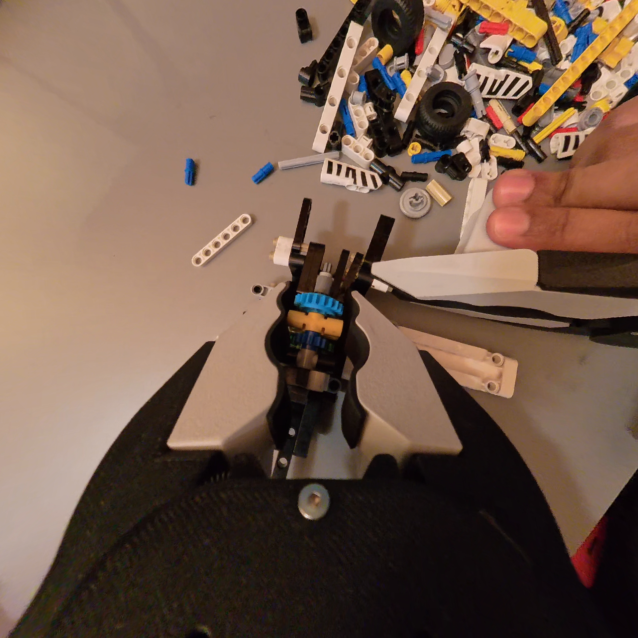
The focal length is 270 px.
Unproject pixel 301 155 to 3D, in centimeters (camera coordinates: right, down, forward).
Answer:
(-1.1, -10.7, 17.6)

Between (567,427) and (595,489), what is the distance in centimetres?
4.0

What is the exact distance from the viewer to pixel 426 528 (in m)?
0.047

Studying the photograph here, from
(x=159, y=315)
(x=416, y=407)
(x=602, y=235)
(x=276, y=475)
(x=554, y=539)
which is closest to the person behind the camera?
(x=554, y=539)

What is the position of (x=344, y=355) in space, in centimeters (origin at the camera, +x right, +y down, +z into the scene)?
(1.3, 1.8, 13.7)

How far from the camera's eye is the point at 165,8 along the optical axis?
182 mm

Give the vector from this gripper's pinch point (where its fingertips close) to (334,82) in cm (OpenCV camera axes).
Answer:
(0.9, -12.8, 0.8)

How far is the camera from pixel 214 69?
179 mm

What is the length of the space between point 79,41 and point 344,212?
217 millimetres

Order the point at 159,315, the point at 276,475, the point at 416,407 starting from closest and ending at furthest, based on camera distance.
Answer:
1. the point at 416,407
2. the point at 276,475
3. the point at 159,315

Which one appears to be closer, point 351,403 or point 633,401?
point 351,403

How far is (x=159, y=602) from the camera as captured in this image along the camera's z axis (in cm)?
3.9

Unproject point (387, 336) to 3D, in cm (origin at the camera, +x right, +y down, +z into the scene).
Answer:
(2.6, 0.6, 9.9)

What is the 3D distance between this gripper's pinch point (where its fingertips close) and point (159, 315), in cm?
10.8

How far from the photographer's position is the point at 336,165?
16.7 centimetres

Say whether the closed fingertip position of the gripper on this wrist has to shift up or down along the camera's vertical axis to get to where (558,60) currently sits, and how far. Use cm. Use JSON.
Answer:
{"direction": "up", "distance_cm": 13.8}

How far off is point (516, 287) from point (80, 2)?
0.325m

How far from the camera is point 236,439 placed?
6.5cm

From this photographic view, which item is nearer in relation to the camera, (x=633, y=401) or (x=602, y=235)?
(x=602, y=235)

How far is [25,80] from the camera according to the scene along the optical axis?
184 mm

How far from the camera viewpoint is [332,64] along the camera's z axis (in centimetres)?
16.8

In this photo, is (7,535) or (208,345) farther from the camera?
(7,535)

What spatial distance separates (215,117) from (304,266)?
0.437 feet

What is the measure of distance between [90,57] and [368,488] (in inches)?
11.74

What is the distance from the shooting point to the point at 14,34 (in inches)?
7.28

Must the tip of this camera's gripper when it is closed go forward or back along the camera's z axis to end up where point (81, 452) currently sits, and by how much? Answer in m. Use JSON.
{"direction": "forward", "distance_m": 0.021}

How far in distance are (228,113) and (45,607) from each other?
0.748 feet
